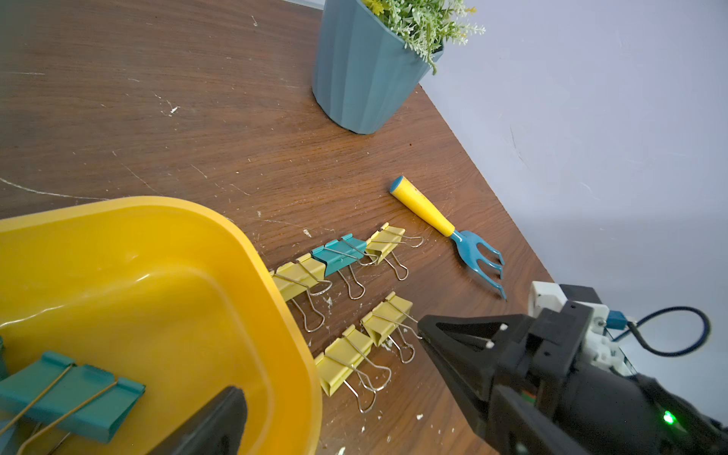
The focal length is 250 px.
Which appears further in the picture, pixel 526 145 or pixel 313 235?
pixel 526 145

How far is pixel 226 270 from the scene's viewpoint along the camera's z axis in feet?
0.587

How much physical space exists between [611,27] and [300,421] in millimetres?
582

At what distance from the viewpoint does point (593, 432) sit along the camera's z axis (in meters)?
0.121

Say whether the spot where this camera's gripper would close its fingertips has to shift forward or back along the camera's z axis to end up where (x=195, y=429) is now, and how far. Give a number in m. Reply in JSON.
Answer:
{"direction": "back", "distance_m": 0.025}

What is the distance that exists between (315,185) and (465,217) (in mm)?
240

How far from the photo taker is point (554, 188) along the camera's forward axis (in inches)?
18.02

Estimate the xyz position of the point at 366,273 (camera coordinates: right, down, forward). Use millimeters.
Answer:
(2, 27, 268)

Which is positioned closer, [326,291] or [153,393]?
[153,393]

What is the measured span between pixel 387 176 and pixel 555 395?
0.914ft

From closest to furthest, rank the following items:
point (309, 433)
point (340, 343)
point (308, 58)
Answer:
1. point (309, 433)
2. point (340, 343)
3. point (308, 58)

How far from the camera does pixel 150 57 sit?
0.246m

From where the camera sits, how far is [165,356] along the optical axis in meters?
0.164

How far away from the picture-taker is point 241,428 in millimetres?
91

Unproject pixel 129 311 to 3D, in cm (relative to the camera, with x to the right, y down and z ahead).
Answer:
(-15.1, 3.8, 16.4)

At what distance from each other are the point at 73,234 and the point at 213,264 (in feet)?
0.230

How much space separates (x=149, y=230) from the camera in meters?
0.148

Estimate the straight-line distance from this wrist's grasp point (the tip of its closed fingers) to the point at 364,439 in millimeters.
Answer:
143

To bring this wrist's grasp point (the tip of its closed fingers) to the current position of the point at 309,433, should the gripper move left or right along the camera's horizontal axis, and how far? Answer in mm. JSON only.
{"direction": "left", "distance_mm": 28}

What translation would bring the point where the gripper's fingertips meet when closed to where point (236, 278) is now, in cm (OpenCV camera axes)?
(-8.8, -3.0, 7.9)

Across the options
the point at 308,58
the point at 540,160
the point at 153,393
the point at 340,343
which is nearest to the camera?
the point at 153,393

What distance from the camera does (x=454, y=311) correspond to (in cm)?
30.5

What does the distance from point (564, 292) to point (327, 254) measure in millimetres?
206

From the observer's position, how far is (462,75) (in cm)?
51.0

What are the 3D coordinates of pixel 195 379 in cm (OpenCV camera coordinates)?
(-11.0, 8.1, 16.6)

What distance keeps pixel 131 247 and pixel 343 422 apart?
185 mm

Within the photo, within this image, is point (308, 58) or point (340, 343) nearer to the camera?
point (340, 343)
